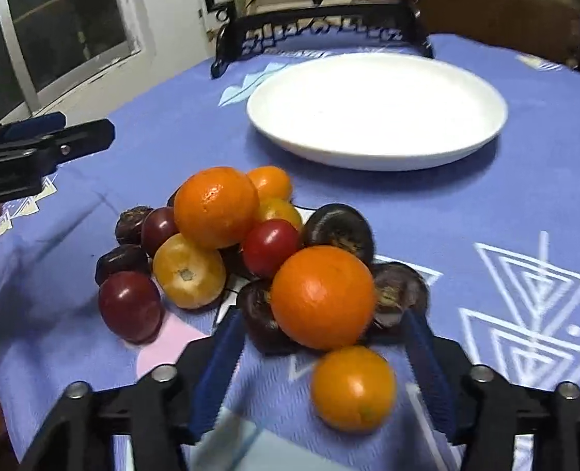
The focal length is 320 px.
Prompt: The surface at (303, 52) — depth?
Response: Maybe 53cm.

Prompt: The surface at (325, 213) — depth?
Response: Maybe 17cm.

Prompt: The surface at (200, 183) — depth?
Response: Maybe 16cm.

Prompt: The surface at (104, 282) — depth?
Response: Maybe 16cm.

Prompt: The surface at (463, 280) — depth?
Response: Maybe 16cm.

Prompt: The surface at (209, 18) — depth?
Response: Maybe 127cm.

